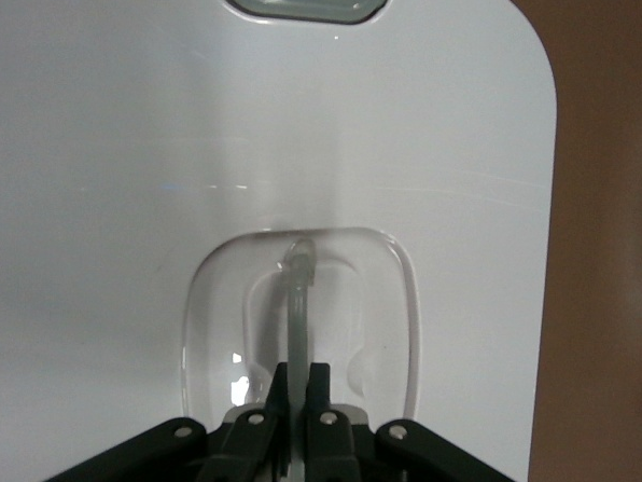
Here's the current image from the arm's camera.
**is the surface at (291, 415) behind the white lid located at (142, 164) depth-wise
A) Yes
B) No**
B)

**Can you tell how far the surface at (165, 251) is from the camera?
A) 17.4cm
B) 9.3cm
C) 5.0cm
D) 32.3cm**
A)

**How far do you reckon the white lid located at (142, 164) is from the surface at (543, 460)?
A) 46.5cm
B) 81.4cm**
A)

